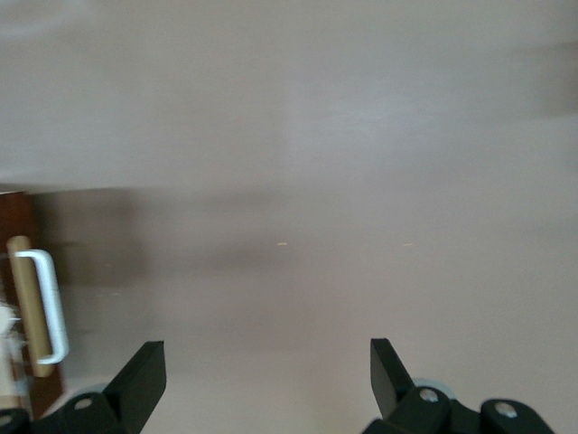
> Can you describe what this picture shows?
A mostly bare, pale, slightly shiny surface with two black gripper fingers at the bottom edge and a brown object with a light, curved handle partly in view at the left.
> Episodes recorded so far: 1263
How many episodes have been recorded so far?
1263 episodes
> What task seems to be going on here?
It isn't clear, as the gripper is open and isn't visibly holding anything.
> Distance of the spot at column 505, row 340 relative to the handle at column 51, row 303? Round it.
roughly 0.72 m
